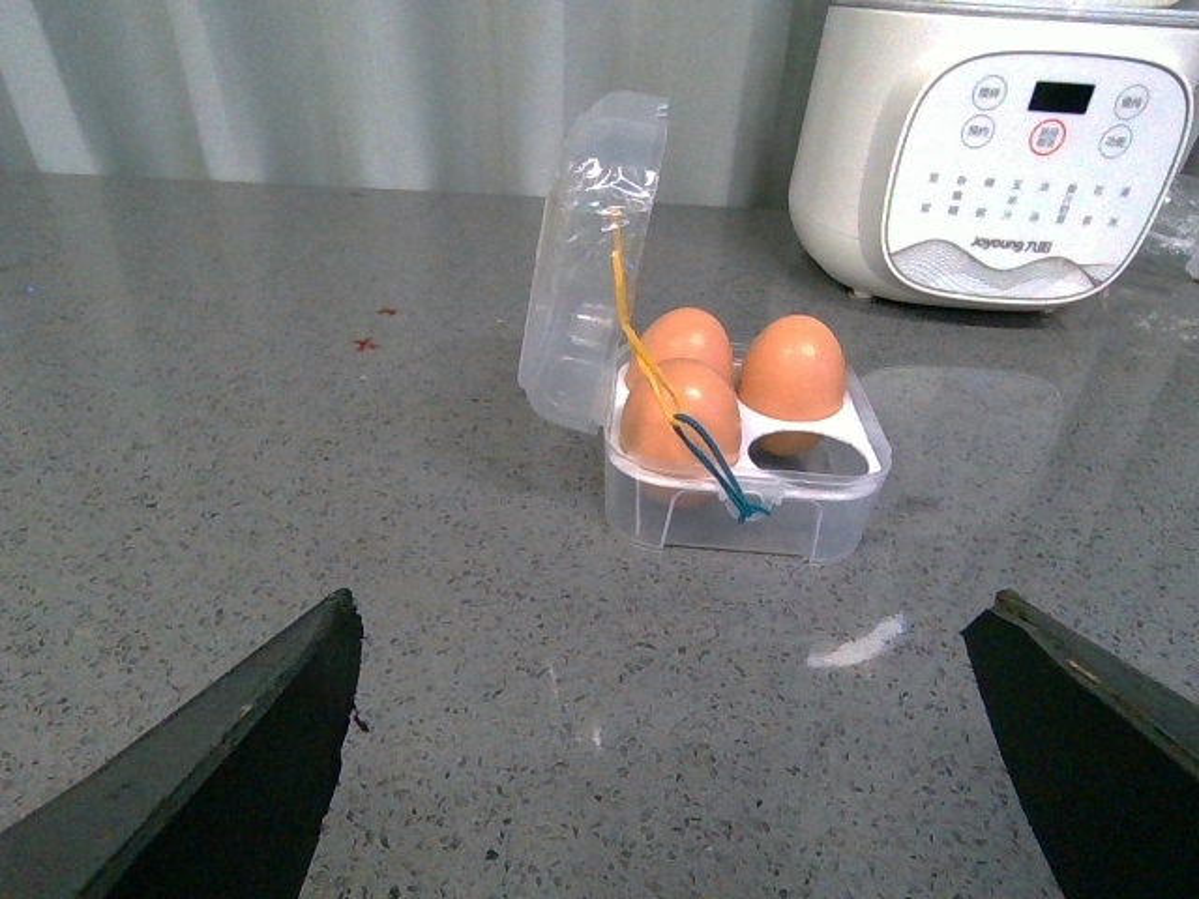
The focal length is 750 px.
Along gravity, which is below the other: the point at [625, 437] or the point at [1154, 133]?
The point at [625, 437]

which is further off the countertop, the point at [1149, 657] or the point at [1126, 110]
The point at [1126, 110]

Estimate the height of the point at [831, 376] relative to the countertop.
4.6 centimetres

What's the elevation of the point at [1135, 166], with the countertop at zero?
10.1 centimetres

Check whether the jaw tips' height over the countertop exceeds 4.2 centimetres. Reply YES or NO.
YES

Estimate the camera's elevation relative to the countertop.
16.9 centimetres

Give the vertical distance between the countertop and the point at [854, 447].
2.9 centimetres

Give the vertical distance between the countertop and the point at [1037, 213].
7.4 centimetres

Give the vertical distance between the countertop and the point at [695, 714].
0.0 centimetres

